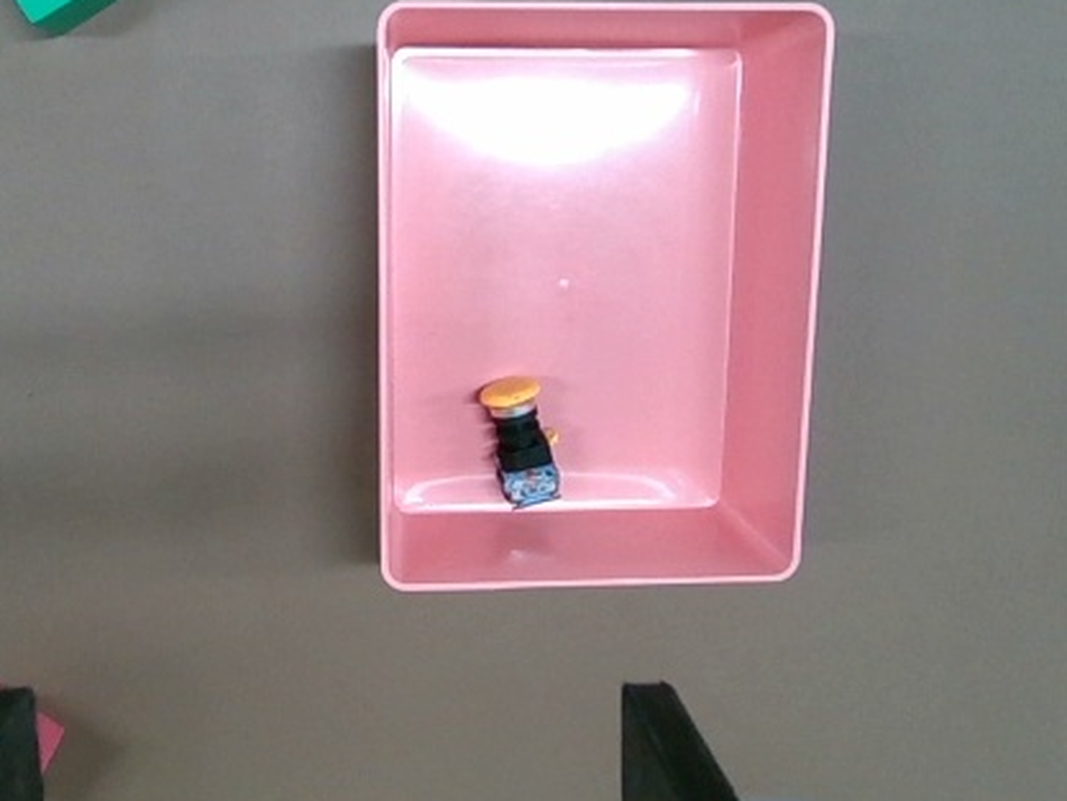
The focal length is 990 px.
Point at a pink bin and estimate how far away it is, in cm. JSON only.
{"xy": [605, 167], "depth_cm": 62.1}
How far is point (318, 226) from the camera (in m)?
0.622
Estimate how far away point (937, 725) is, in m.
0.699
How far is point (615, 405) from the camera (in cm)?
65.0
